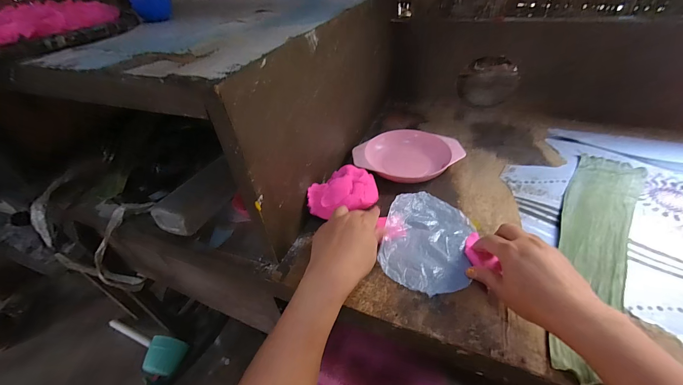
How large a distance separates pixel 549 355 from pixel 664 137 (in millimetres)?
541

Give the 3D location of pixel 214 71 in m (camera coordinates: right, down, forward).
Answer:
(-0.109, -0.104, 0.249)

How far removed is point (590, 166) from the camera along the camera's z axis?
1.573ft

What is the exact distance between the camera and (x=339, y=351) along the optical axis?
0.57m

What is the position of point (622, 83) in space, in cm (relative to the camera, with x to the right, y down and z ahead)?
(63.7, -24.6, 65.5)

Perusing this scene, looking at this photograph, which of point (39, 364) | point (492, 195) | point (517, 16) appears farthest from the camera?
point (39, 364)

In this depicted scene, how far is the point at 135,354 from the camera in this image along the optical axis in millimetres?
991

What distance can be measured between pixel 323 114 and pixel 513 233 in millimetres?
280

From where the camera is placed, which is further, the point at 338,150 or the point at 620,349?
the point at 338,150

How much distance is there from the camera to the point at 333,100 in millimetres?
431

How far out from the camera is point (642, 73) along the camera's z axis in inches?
24.87

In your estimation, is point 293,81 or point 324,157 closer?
point 293,81

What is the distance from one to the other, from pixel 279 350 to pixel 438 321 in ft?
0.55

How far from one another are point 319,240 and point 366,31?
38.0 centimetres

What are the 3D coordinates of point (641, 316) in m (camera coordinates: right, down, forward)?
(0.309, 0.127, 0.298)

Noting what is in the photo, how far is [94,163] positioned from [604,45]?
1.09 meters

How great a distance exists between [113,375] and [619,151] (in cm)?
148.2

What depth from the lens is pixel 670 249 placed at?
1.163 ft

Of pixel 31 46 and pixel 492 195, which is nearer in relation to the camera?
pixel 31 46

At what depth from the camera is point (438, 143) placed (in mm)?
519

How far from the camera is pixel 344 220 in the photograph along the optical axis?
32.8 cm

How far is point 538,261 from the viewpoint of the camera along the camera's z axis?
0.27 meters

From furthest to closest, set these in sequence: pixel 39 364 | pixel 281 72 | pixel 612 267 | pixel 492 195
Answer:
pixel 39 364 → pixel 492 195 → pixel 612 267 → pixel 281 72
